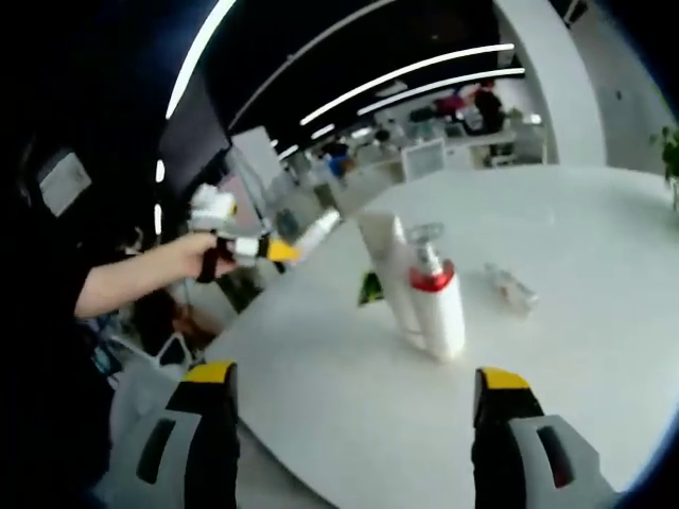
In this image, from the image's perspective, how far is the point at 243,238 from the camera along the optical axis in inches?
11.79

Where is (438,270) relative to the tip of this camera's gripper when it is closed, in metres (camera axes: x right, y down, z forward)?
(0.063, -0.051, 0.058)

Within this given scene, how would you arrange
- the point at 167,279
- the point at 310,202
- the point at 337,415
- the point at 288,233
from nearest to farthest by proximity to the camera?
the point at 337,415, the point at 167,279, the point at 310,202, the point at 288,233

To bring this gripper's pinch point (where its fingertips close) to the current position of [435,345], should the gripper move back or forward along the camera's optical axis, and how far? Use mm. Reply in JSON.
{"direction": "forward", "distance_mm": 96}

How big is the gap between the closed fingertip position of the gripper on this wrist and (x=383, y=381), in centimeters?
16.0

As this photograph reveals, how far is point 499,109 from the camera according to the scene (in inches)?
104.45

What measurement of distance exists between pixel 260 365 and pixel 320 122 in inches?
222.86

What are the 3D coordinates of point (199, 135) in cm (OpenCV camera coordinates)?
(-50.0, -42.7, 51.7)

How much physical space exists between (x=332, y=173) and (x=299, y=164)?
2289mm

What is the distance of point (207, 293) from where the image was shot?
1372 mm

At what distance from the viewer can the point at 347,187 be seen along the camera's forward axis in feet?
9.37

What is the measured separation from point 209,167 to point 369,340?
713 millimetres

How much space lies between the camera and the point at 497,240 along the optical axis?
398mm

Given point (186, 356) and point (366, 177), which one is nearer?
point (186, 356)

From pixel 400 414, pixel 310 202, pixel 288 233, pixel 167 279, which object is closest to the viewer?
pixel 400 414

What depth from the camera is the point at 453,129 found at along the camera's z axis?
3.44 m

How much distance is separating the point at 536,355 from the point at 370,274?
363 millimetres

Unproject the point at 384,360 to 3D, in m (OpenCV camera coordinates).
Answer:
(0.043, 0.128, 0.285)

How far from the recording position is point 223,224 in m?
0.30

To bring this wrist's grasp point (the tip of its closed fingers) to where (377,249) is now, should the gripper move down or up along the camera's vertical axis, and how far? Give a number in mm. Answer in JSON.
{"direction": "up", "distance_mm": 72}

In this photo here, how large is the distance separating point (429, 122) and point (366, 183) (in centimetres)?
277.0

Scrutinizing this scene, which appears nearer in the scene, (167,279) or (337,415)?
(337,415)

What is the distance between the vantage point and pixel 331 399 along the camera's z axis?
25.9 cm

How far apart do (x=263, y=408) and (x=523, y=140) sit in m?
2.48

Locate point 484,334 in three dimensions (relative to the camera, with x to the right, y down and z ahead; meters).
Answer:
(0.171, 0.089, 0.248)

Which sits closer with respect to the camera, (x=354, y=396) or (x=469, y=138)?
(x=354, y=396)

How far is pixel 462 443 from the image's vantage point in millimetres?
149
